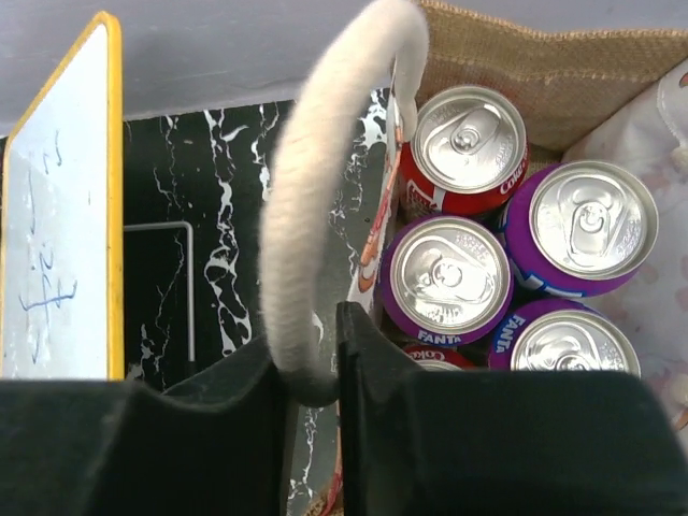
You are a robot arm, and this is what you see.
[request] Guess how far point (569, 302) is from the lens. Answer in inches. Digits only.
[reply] 7
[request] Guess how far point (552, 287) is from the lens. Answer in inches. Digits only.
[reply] 7
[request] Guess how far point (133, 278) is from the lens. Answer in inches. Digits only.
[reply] 13
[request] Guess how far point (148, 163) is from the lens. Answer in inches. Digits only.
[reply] 14
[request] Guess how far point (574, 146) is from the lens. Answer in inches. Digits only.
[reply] 10
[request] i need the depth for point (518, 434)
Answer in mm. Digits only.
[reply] 31
